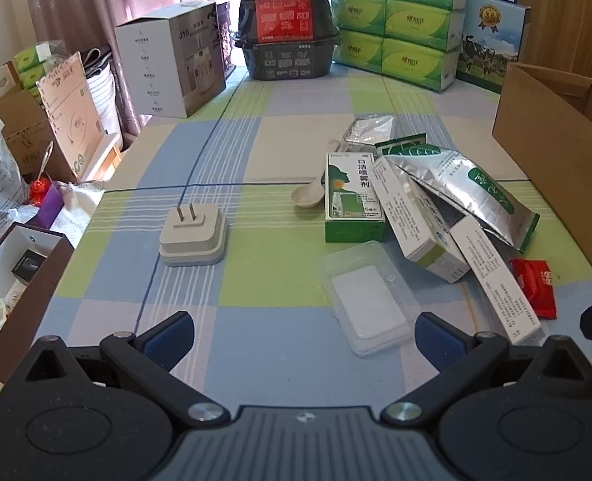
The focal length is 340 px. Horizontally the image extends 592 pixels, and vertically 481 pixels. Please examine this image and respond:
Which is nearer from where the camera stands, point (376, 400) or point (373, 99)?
point (376, 400)

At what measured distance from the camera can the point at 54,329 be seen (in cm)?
26.1

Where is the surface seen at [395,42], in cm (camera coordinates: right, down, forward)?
(18.7, -37.6, 54.7)

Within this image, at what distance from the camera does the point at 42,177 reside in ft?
2.755

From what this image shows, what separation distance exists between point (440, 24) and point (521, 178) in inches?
12.14

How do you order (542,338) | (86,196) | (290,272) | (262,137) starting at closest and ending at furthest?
1. (542,338)
2. (290,272)
3. (262,137)
4. (86,196)

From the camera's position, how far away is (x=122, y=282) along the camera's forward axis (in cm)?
30.1

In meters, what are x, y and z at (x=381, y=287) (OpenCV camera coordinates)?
(0.073, 0.041, 0.282)

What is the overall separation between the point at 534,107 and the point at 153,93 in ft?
1.915

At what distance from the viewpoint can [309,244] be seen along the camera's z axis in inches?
12.77

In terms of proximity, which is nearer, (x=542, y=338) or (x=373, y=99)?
(x=542, y=338)

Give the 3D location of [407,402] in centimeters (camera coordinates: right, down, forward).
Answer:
(2.3, 3.4, 6.2)

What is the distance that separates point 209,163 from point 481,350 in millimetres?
408

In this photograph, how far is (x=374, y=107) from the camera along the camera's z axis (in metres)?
0.516

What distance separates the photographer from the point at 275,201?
1.218 feet

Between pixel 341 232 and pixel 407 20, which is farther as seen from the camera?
pixel 407 20

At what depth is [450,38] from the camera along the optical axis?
1.575 ft

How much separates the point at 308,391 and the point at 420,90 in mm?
565

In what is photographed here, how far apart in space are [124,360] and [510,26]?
73.8 centimetres

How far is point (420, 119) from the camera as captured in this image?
0.489 meters

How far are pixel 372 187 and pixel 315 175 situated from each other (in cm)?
8.9

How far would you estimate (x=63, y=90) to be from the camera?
0.883 metres

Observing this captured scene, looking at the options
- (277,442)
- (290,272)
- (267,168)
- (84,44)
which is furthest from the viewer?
(84,44)
